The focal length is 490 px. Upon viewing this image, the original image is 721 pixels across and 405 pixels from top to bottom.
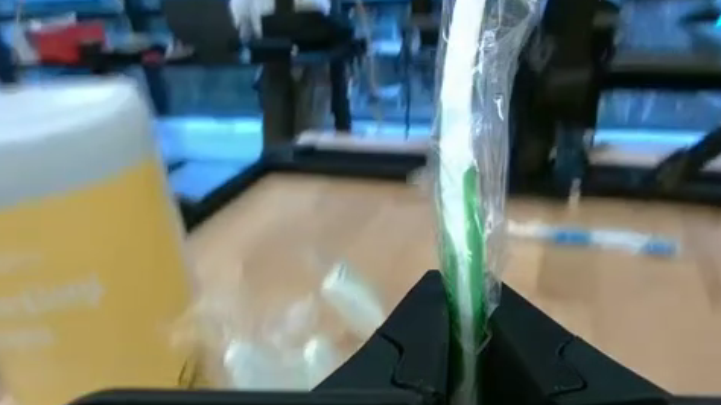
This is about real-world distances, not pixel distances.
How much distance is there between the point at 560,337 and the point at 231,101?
149.34 inches

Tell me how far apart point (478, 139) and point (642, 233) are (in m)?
0.466

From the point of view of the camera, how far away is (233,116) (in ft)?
12.196

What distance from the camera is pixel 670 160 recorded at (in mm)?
517

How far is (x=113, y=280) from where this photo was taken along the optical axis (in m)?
0.244

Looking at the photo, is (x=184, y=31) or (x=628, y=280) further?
(x=184, y=31)

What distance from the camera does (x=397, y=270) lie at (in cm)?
47.0

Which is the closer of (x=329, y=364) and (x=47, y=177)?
(x=47, y=177)

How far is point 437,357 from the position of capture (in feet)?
0.219

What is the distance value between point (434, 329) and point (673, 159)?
0.558 m

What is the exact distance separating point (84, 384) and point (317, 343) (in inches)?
6.63

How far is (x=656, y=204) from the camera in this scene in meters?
0.528

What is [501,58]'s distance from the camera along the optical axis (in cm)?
9.7

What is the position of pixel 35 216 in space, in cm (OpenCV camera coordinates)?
(-13.4, 0.6, 21.8)

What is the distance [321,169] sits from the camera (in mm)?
687

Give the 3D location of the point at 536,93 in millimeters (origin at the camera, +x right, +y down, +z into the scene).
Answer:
(187, -116, 509)

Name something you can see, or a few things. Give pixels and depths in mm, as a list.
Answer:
- handle [461,328]: 90 mm
- green toothbrush [470,110]: 94 mm

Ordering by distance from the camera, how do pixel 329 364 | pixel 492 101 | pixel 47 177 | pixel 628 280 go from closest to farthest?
pixel 492 101 < pixel 47 177 < pixel 329 364 < pixel 628 280
